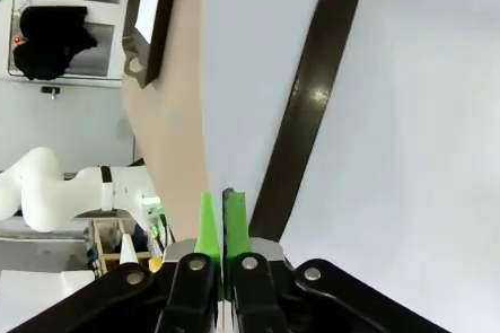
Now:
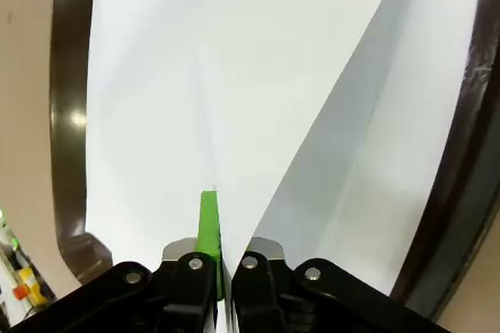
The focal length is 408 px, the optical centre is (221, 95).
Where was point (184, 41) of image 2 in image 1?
[459, 93]
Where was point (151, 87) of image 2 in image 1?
[409, 129]
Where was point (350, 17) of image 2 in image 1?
out of view
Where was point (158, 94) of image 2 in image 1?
[415, 137]
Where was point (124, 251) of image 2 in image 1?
hidden
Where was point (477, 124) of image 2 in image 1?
out of view
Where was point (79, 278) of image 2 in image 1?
hidden
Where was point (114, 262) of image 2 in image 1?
hidden
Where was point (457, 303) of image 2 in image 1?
out of view
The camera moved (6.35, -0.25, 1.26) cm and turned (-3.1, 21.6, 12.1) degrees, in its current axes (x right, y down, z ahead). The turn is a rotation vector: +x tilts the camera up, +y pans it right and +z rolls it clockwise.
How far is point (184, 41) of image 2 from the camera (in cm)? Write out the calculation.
In image 1: (459, 93)
Lens distortion: too large to triangulate
Estimated depth: about 21.4 cm
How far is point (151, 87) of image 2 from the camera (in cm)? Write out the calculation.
In image 1: (409, 129)
Lens distortion: too large to triangulate
Estimated depth: about 24.1 cm
